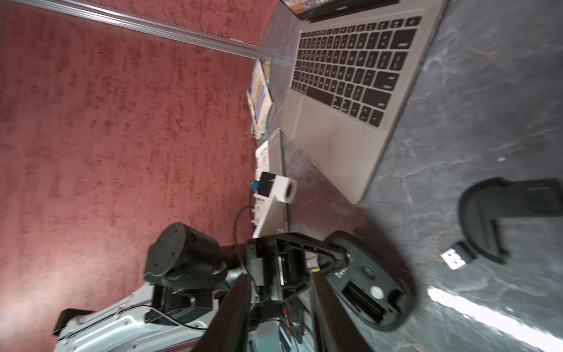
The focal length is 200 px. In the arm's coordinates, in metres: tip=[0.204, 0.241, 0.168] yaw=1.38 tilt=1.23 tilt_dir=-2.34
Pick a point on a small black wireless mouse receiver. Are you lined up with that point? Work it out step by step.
Small black wireless mouse receiver: at (457, 259)
Going straight down, the gripper lands at: (466, 248)
Gap right in the picture ≈ -0.007 m
Gap up in the picture ≈ -0.011 m
Picture right, in the arm's axes = (cos(yaw), sin(yaw)) = (cos(1.38), sin(1.38)) = (0.190, 0.982)
Picture up, in the arm's axes = (-sin(yaw), cos(yaw)) = (-0.982, 0.190)
Move = gap right × picture right + gap up × picture up = -0.007 × (0.190, 0.982) + (-0.011) × (-0.982, 0.190) = (0.009, -0.009) m
Goal = tip + move = (0.204, 0.241) + (0.009, -0.009) = (0.213, 0.232) m
Distance to move = √(0.009² + (-0.009)²) = 0.013 m
Lined up (within 0.02 m)? 0.013 < 0.02, so yes
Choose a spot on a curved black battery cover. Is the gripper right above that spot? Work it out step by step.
Curved black battery cover: at (487, 219)
Going straight down, the gripper lands at: (466, 248)
Gap right in the picture ≈ 0.016 m
Gap up in the picture ≈ 0.022 m
Picture right, in the arm's axes = (cos(yaw), sin(yaw)) = (cos(1.38), sin(1.38)) = (0.190, 0.982)
Picture up, in the arm's axes = (-sin(yaw), cos(yaw)) = (-0.982, 0.190)
Move = gap right × picture right + gap up × picture up = 0.016 × (0.190, 0.982) + 0.022 × (-0.982, 0.190) = (-0.019, 0.020) m
Goal = tip + move = (0.204, 0.241) + (-0.019, 0.020) = (0.185, 0.261) m
Distance to move = √((-0.019)² + 0.020²) = 0.028 m
Lined up (within 0.02 m)? 0.028 ≥ 0.02, so no
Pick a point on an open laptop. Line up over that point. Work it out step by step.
Open laptop: at (341, 137)
Going straight down, the gripper lands at: (466, 248)
Gap right in the picture ≈ -0.134 m
Gap up in the picture ≈ 0.113 m
Picture right, in the arm's axes = (cos(yaw), sin(yaw)) = (cos(1.38), sin(1.38)) = (0.190, 0.982)
Picture up, in the arm's axes = (-sin(yaw), cos(yaw)) = (-0.982, 0.190)
Move = gap right × picture right + gap up × picture up = -0.134 × (0.190, 0.982) + 0.113 × (-0.982, 0.190) = (-0.136, -0.110) m
Goal = tip + move = (0.204, 0.241) + (-0.136, -0.110) = (0.068, 0.131) m
Distance to move = √((-0.136)² + (-0.110)²) = 0.175 m
Already lined up (within 0.02 m)? 0.175 ≥ 0.02, so no
